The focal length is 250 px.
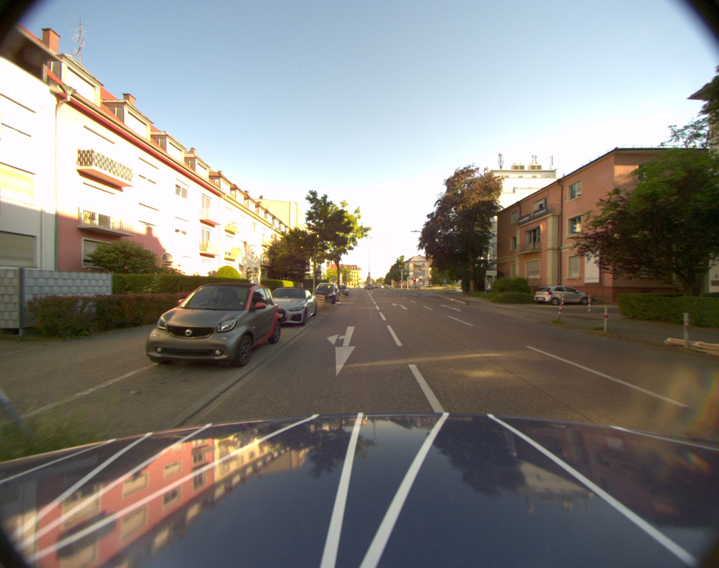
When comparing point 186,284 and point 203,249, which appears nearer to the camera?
point 186,284

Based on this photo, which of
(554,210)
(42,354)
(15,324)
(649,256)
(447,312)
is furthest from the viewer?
(554,210)

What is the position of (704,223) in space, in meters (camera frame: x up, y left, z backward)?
(2.26, -12.23, -8.97)

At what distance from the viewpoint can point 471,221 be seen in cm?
2896

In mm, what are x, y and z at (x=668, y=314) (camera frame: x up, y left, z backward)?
(-998, -11059, -9070)

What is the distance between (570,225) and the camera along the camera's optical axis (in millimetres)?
22890

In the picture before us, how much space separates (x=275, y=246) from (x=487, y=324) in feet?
115

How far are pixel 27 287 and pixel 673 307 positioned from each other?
19.4m

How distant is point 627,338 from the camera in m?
8.11

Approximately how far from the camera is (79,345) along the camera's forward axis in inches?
246

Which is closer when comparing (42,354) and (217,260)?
(42,354)

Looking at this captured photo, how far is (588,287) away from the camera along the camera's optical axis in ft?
68.4

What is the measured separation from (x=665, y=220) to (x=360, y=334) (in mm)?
11620

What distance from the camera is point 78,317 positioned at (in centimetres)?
630

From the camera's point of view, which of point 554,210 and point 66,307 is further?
point 554,210

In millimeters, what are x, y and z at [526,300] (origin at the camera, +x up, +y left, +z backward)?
(-1124, -13844, -21104)

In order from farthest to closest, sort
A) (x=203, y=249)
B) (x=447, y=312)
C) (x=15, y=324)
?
1. (x=203, y=249)
2. (x=447, y=312)
3. (x=15, y=324)

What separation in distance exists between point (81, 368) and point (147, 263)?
1096 centimetres

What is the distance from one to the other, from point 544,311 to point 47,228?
26.6 meters

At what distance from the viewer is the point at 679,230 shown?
9288 millimetres

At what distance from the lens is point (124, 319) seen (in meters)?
7.50

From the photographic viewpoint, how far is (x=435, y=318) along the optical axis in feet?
40.6

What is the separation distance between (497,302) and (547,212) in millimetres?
11043
